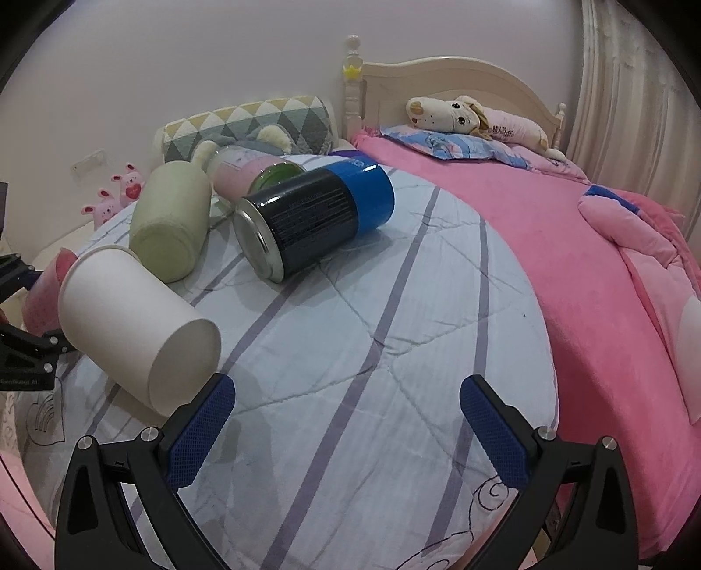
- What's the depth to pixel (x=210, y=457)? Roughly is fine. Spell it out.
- ninety-nine millimetres
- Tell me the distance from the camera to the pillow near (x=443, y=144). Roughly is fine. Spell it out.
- eight hundred forty-three millimetres
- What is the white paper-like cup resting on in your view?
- The cup is resting on a pale cloth with dark stripes.
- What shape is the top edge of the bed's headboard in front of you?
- The top edge of the headboard is curved like an arch.
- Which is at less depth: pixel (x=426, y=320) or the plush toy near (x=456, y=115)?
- pixel (x=426, y=320)
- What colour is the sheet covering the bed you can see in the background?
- The sheet on the bed is pink.
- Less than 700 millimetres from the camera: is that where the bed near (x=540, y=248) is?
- yes
